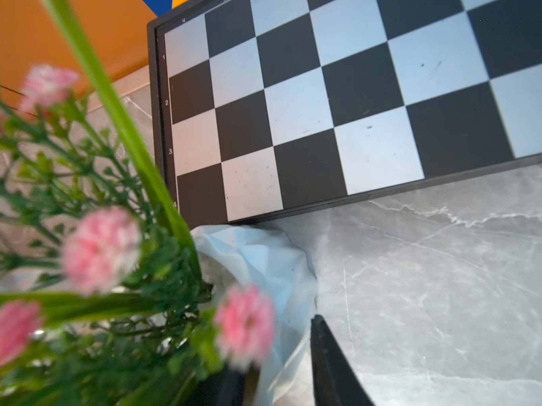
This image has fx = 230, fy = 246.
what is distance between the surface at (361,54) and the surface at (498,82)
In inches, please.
2.5 inches

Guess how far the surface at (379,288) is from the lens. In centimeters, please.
14.2 centimeters

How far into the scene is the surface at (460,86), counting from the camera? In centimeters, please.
10.5 centimeters

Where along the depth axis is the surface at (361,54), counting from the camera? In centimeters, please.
12.2 centimeters

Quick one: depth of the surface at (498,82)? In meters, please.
0.100 meters

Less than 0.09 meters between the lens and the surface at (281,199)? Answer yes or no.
no

